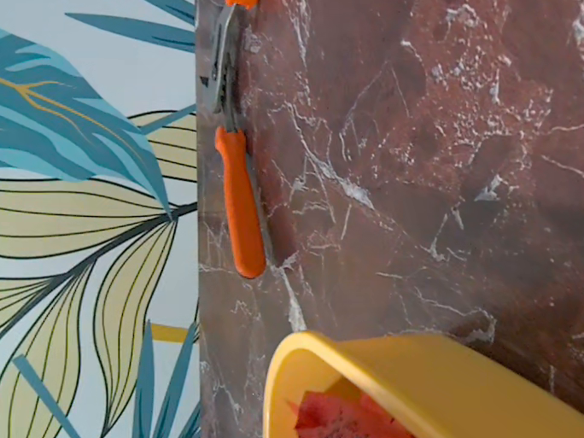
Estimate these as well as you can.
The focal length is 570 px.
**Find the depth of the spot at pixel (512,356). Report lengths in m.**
0.202 meters.

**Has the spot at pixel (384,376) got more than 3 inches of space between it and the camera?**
Yes.

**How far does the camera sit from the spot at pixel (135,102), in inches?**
24.3 inches.

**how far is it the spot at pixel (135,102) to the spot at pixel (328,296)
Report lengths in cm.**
34.8 centimeters.

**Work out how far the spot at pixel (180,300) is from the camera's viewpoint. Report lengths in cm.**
66.8 centimeters.

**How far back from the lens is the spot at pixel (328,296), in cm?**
34.3 centimeters.

